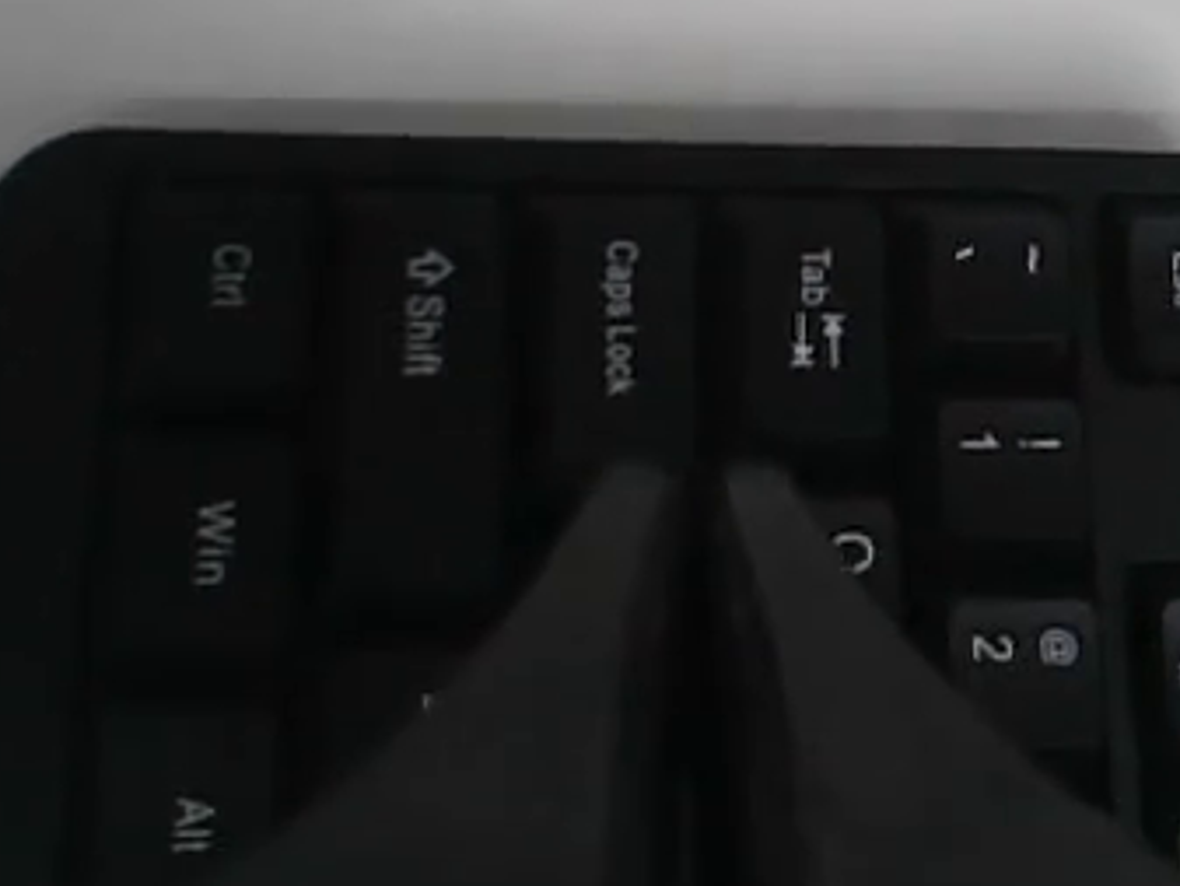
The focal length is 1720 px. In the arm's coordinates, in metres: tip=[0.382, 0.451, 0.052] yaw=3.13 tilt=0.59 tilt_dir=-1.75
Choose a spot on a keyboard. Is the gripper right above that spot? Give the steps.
Keyboard: pixel (278, 397)
Where the gripper would land: (602, 651)
Gap right in the picture ≈ -0.033 m
Gap up in the picture ≈ 0.024 m
Picture right, in the arm's axes = (cos(yaw), sin(yaw)) = (cos(3.13), sin(3.13)) = (-1.000, 0.012)
Picture up, in the arm's axes = (-sin(yaw), cos(yaw)) = (-0.012, -1.000)
Move = gap right × picture right + gap up × picture up = -0.033 × (-1.000, 0.012) + 0.024 × (-0.012, -1.000) = (0.033, -0.024) m
Target = tip + move = (0.382, 0.451) + (0.033, -0.024) = (0.415, 0.427) m
Distance to move = √(0.033² + (-0.024)²) = 0.041 m
Lined up (within 0.02 m)? 0.041 ≥ 0.02, so no
